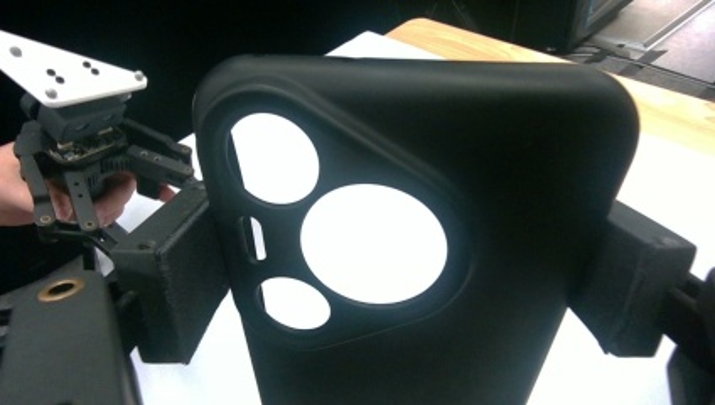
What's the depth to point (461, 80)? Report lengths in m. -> 0.064 metres.
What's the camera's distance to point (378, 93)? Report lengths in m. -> 0.066 metres.
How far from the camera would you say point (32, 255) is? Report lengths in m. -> 1.176 metres.
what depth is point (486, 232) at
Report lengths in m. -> 0.073 metres.
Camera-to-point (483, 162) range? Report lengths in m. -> 0.067 metres.
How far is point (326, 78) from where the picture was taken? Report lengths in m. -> 0.067 metres.
